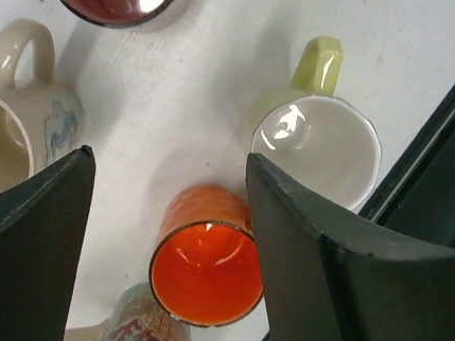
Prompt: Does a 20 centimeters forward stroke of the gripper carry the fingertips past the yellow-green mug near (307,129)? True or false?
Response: true

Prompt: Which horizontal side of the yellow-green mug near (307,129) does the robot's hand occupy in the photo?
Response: left

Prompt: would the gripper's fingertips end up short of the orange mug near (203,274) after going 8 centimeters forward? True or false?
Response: false

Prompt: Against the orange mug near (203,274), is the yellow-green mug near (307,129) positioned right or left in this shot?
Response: right

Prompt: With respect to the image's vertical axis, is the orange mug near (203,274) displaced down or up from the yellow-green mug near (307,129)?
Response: down

